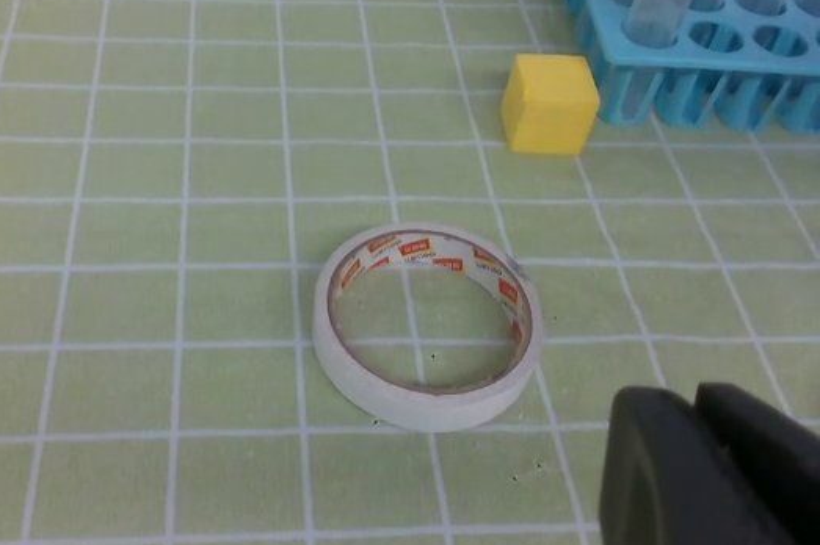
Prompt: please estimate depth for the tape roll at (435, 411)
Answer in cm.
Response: 36.7 centimeters

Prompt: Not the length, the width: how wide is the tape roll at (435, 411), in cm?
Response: 9.4 centimeters

